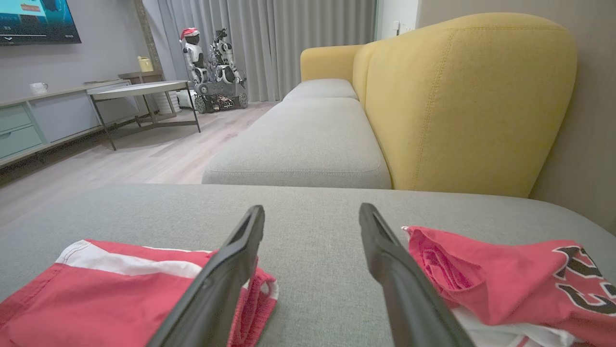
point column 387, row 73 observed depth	84 cm
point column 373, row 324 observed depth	23 cm
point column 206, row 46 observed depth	342 cm
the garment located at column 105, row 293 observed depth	25 cm
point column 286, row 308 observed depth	25 cm
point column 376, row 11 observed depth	296 cm
